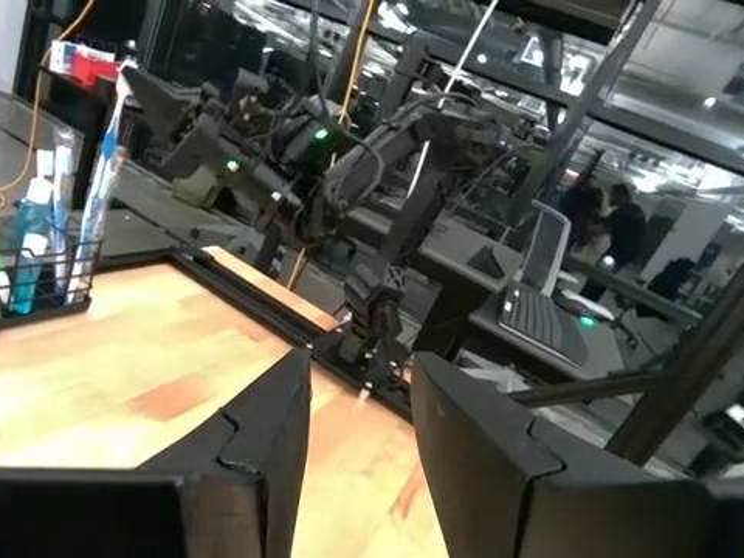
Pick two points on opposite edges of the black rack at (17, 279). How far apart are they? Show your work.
Actual size ≈ 11.9 cm
Endpoints: (12, 219), (21, 324)
Apparent size = √((21 − 12)² + (324 − 219)²) = 105 px
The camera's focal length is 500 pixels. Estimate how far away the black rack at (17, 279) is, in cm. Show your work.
Distance from the camera = focal length × actual size / apparent size = 500 × 11.9 / 105 = 56.7 cm
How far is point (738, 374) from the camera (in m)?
2.993
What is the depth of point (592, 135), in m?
3.253
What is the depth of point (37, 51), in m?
4.556
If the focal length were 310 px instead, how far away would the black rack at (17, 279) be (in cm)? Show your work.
Distance from the camera = focal length × actual size / apparent size = 310 × 11.9 / 105 = 35.1 cm
